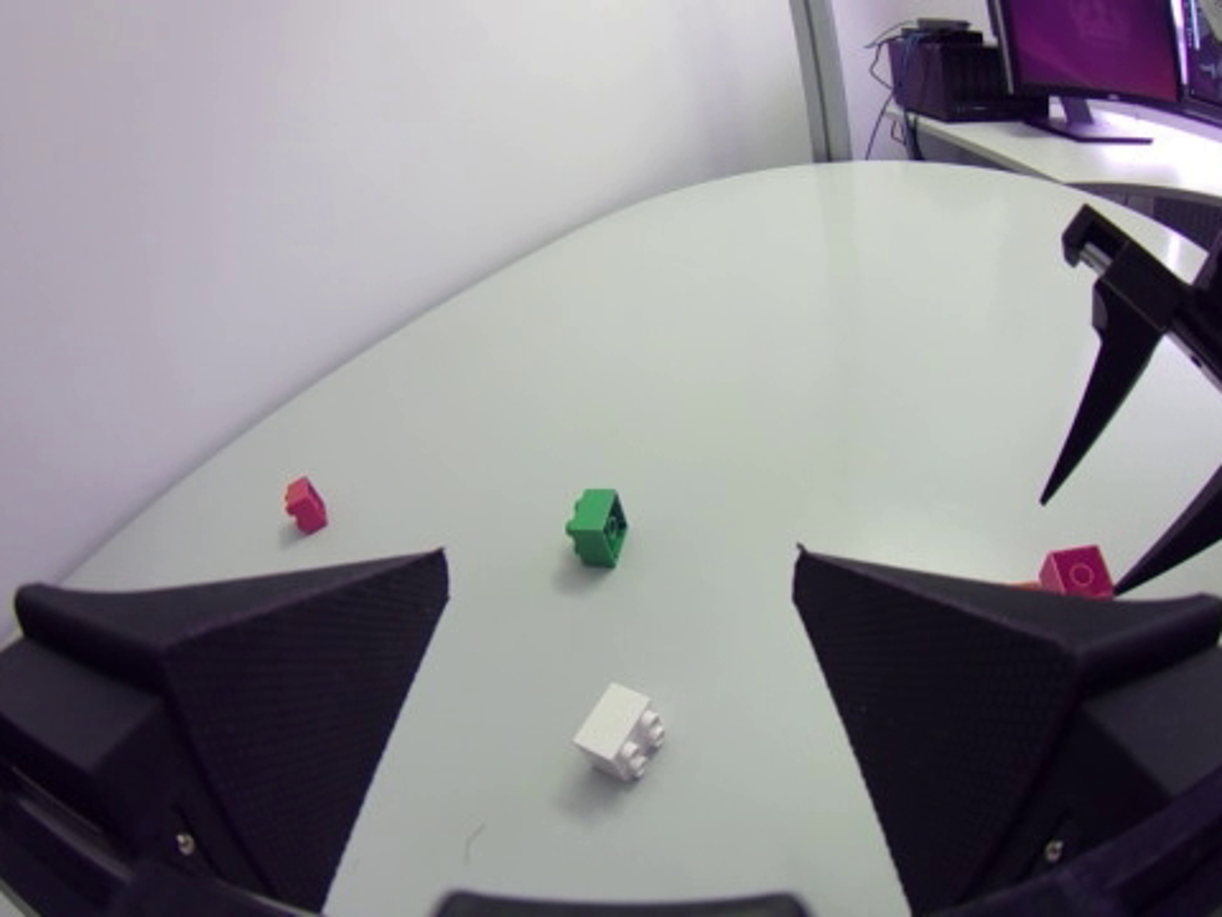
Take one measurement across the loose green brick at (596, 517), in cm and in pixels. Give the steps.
Physical size ≈ 4.2 cm
Endpoints: (596, 490), (596, 566)
Apparent size = 566 − 490 = 76 px
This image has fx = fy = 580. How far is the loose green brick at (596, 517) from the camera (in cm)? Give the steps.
Depth = focal length × physical size / apparent size = 580 × 4.2 / 76 = 32.1 cm
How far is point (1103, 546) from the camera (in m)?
0.226
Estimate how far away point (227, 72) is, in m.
0.443
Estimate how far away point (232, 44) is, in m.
0.433
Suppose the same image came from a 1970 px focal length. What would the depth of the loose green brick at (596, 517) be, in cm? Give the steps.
Depth = focal length × physical size / apparent size = 1970 × 4.2 / 76 = 108.9 cm
